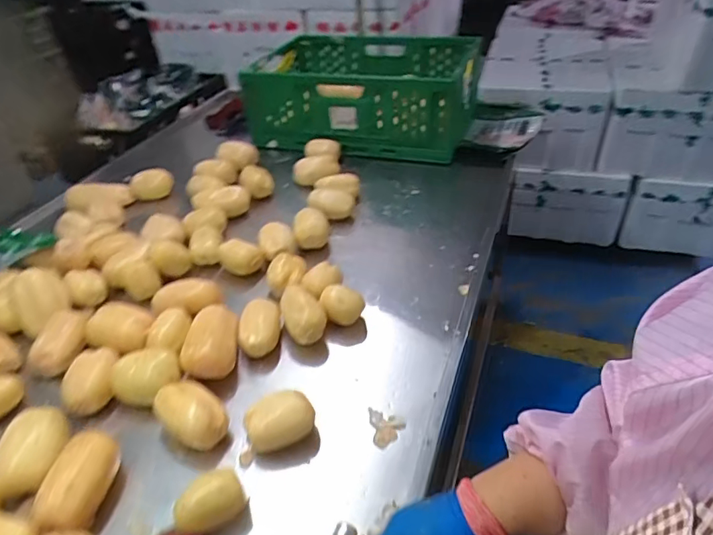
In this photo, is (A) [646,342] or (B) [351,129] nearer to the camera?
(A) [646,342]

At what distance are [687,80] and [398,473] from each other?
1486 millimetres

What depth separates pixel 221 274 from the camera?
97.8 cm

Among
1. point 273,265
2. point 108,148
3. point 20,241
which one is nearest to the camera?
point 273,265

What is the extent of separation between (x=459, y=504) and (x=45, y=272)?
777 millimetres

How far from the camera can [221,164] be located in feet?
3.88

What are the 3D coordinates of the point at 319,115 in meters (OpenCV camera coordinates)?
(-0.093, -0.381, 1.259)

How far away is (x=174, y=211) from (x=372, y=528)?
0.88 m

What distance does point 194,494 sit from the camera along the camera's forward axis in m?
0.57

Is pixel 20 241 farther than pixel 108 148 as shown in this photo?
No

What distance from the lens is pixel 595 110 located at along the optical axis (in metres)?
1.63

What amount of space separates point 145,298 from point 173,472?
341 millimetres

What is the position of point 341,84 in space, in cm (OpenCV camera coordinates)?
(-3.7, -43.7, 120.1)

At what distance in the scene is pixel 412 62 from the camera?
1.42 m

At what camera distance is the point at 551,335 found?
1753 millimetres

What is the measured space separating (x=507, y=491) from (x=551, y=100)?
147.0 cm

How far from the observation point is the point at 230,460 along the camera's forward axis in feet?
2.21

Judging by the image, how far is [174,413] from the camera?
66.4 cm

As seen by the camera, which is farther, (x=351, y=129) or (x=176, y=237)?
(x=351, y=129)

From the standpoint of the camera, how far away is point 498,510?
1.387ft

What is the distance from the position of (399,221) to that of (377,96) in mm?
312

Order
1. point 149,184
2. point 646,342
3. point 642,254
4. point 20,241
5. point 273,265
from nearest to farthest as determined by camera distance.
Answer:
point 646,342, point 273,265, point 20,241, point 149,184, point 642,254

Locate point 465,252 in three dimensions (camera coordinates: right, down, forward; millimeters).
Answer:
(212, -29, 979)
